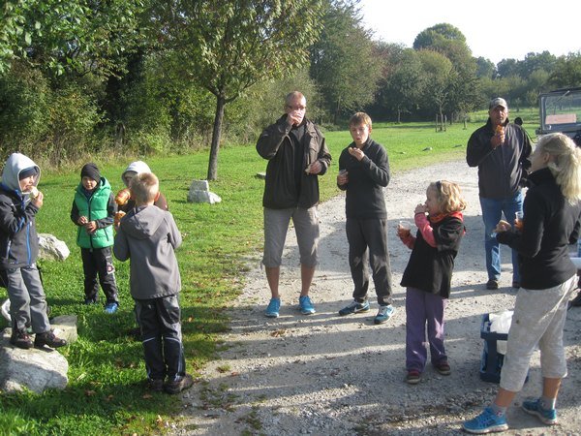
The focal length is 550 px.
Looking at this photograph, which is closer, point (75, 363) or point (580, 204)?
point (580, 204)

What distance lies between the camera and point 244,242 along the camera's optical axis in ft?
29.1

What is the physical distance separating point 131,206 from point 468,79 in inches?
1811

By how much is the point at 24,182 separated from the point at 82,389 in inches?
67.1

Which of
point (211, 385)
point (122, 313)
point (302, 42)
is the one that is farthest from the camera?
point (302, 42)

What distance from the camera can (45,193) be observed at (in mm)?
13977

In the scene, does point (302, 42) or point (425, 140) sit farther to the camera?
point (425, 140)

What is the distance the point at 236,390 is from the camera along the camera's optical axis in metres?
4.16

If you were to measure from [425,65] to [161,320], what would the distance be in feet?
248

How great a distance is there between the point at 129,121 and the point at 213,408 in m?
20.5

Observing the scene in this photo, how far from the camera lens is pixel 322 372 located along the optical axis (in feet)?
14.5

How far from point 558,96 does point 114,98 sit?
56.4 feet

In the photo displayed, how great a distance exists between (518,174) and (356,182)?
2067 millimetres

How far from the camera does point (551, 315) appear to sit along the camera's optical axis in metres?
3.47

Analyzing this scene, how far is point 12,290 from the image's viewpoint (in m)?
4.34

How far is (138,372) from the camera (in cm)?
431

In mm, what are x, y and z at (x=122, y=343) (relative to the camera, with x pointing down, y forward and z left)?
(1110, 4871, 1487)

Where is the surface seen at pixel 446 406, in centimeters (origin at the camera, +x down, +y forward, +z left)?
(131, 382, -109)

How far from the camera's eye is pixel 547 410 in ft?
11.7

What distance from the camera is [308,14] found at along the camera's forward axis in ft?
45.6

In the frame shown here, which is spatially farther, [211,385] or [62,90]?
[62,90]

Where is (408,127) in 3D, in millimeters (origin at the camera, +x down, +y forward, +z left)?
(-8269, 50250, -10745)

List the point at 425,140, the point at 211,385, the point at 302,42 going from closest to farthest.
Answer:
the point at 211,385
the point at 302,42
the point at 425,140
